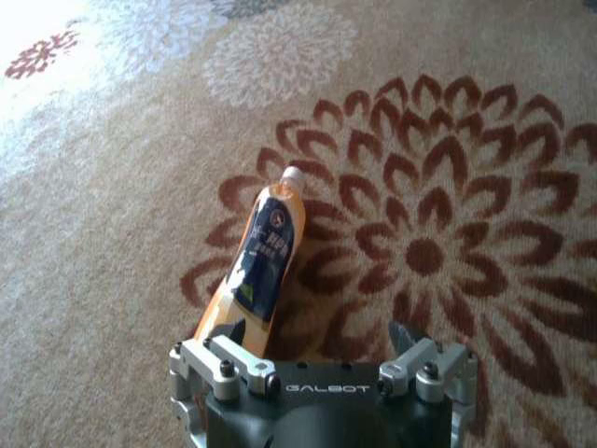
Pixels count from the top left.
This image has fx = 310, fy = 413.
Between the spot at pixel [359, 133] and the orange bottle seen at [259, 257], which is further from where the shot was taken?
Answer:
spot at pixel [359, 133]
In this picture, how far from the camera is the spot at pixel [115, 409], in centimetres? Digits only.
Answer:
31.8
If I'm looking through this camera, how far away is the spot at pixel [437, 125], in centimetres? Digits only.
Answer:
44.2
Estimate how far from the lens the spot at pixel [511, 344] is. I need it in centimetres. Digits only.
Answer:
27.9
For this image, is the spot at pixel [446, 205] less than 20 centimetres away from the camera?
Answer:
no
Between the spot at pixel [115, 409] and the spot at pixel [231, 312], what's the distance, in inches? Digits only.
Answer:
6.4
